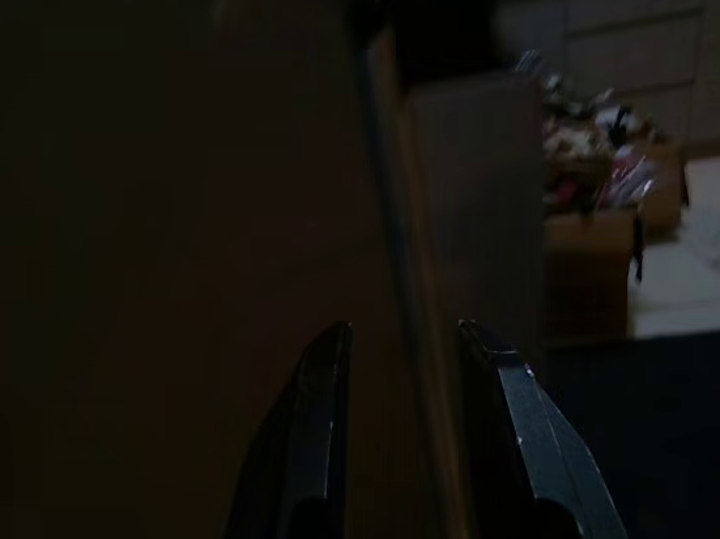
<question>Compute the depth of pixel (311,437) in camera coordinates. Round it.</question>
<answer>7 cm.</answer>
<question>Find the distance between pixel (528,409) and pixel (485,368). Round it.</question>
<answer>1 cm.</answer>
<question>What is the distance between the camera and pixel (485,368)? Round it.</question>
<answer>8 cm.</answer>
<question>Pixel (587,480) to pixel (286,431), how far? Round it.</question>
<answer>5 cm.</answer>
